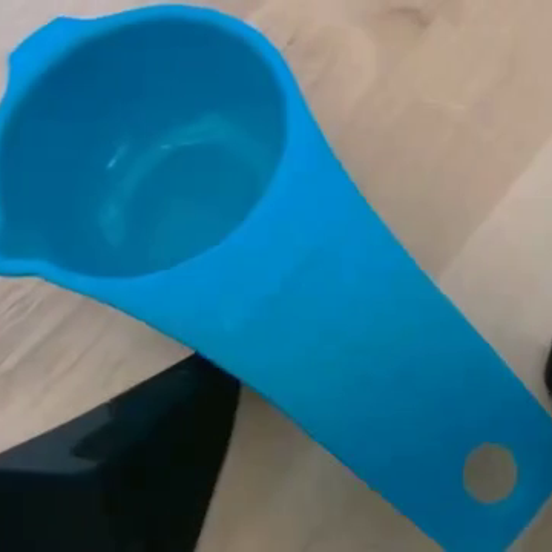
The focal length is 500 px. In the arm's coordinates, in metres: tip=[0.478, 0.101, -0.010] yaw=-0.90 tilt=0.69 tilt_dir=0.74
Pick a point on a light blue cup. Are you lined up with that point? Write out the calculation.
Light blue cup: at (174, 200)
Spot straight below the gripper: (391, 367)
Gap right in the picture ≈ -0.044 m
Gap up in the picture ≈ 0.033 m
Picture right, in the arm's axes = (cos(yaw), sin(yaw)) = (cos(-0.90), sin(-0.90)) = (0.622, -0.783)
Picture up, in the arm's axes = (-sin(yaw), cos(yaw)) = (0.783, 0.622)
Move = gap right · picture right + gap up · picture up = -0.044 · (0.622, -0.783) + 0.033 · (0.783, 0.622) = (-0.002, 0.055) m
Target = tip + move = (0.478, 0.101) + (-0.002, 0.055) = (0.476, 0.156) m
Distance to move = √((-0.002)² + 0.055²) = 0.055 m
Lined up (within 0.02 m)? 0.055 ≥ 0.02, so no
